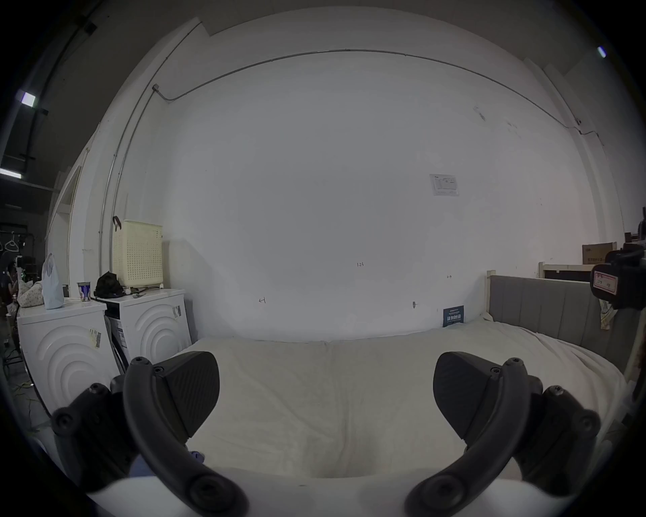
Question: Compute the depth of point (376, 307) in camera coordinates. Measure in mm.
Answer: 1143

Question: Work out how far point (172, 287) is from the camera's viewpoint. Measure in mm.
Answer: 1271

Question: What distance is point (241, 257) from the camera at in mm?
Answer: 1224

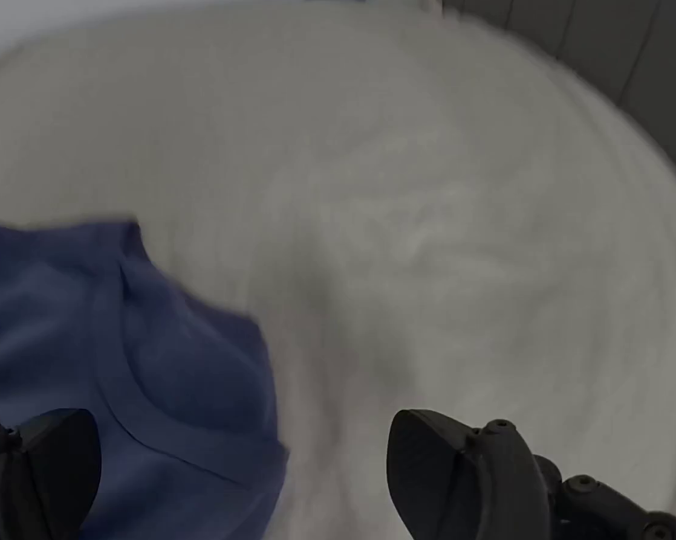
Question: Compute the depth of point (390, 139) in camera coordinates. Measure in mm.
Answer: 265

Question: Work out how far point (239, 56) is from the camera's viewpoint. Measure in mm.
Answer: 338

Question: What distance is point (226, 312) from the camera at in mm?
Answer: 168

